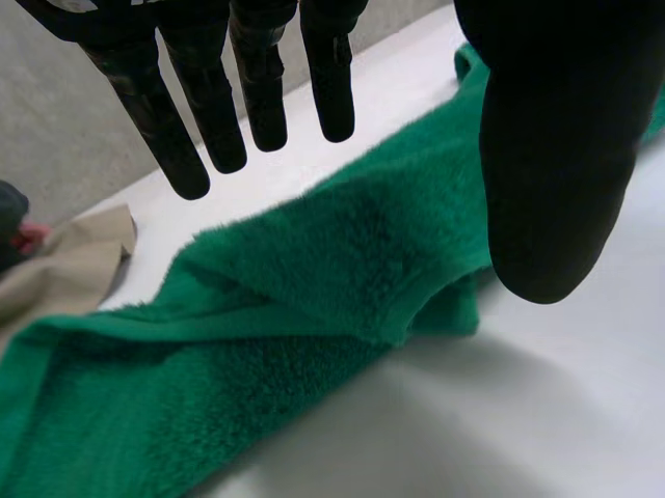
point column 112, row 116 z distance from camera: 56.7 cm
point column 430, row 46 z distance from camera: 55.5 cm
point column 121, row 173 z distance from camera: 59.1 cm
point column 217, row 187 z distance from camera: 39.7 cm
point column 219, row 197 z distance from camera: 36.8 cm
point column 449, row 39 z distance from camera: 53.7 cm
